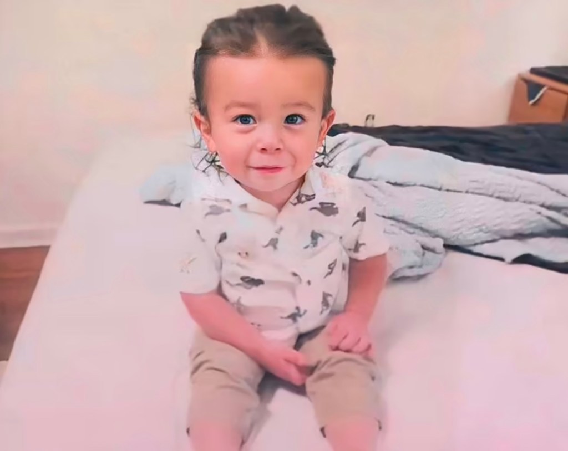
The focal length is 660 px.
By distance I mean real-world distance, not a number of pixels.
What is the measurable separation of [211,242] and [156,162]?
0.70 metres

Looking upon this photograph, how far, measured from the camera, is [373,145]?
53.2 inches

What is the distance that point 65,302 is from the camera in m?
0.99

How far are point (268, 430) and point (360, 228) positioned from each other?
31cm

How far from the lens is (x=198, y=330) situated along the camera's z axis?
0.91 metres

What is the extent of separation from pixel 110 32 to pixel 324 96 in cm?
137

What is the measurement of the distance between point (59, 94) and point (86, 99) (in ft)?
0.26

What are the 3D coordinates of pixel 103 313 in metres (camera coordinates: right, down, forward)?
(-0.26, 0.13, 0.97)

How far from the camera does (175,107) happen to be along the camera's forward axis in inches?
82.9

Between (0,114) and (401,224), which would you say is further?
(0,114)

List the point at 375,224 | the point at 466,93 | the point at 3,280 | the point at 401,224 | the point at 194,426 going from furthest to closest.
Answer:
the point at 466,93 > the point at 3,280 > the point at 401,224 > the point at 375,224 > the point at 194,426

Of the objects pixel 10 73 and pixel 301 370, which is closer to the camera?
pixel 301 370

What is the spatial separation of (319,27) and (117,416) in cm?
52

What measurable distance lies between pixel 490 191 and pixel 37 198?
58.8 inches

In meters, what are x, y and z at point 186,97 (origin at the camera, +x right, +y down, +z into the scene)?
(-0.31, -0.41, 2.10)

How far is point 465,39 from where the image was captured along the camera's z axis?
2221 mm

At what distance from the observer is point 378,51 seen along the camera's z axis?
2.17 m

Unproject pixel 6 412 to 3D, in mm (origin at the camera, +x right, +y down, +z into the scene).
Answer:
(-326, 220, 777)

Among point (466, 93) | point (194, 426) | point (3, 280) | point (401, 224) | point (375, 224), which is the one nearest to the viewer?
point (194, 426)

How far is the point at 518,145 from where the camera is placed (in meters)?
1.53

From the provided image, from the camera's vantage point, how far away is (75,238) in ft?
3.84

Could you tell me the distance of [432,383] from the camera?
2.76 feet

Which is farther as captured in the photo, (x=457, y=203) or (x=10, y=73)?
(x=10, y=73)
